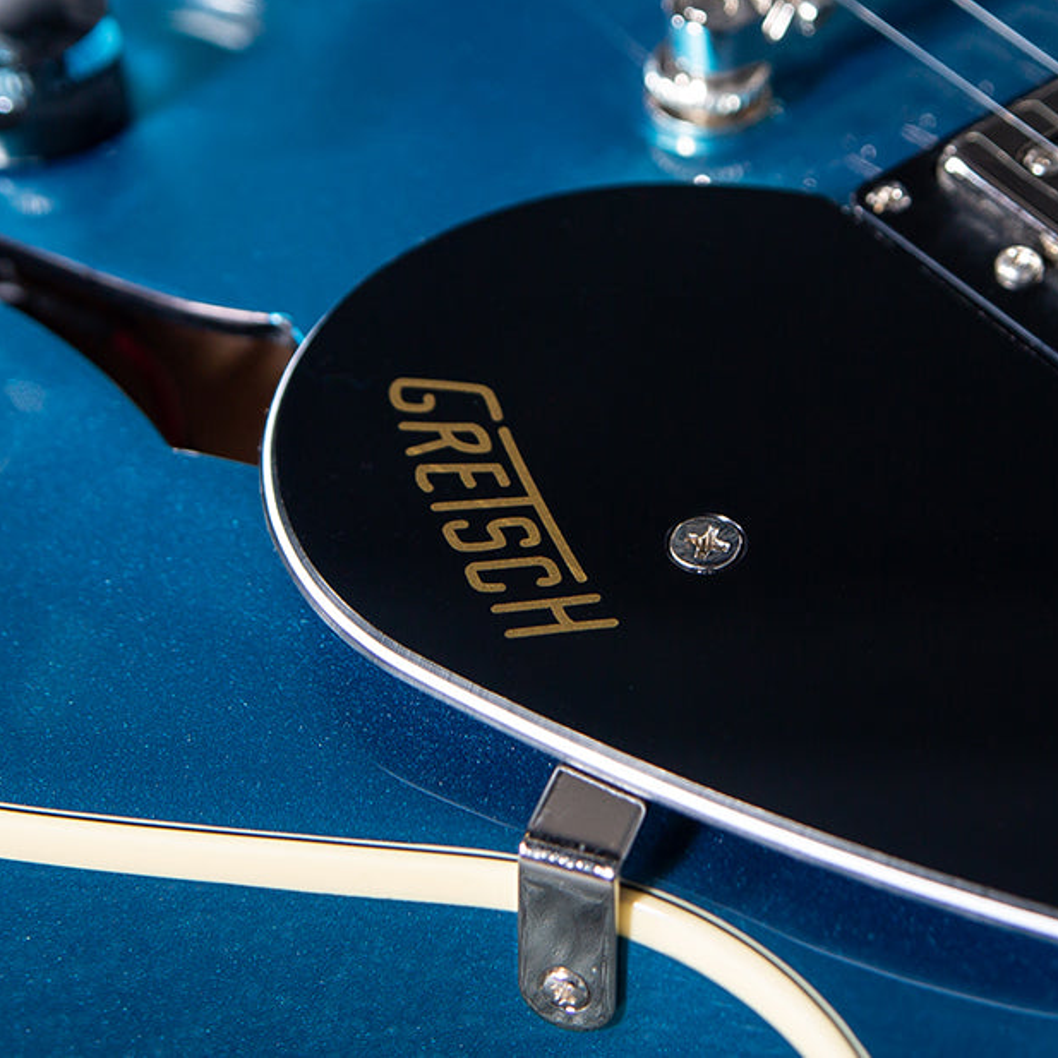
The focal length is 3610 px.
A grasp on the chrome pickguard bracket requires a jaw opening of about 1.0 centimetres.
